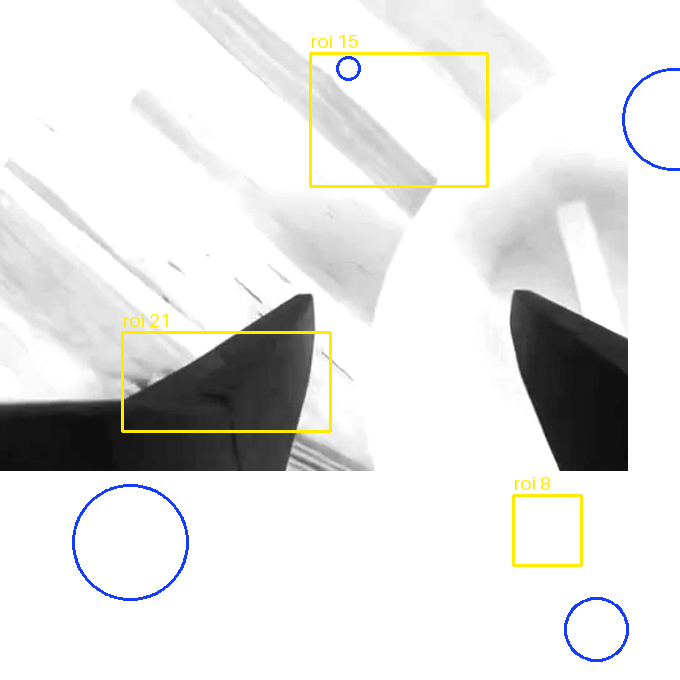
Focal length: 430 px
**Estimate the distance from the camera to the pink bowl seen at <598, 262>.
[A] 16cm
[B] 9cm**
[A]

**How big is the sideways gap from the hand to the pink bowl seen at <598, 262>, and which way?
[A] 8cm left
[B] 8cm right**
[B]

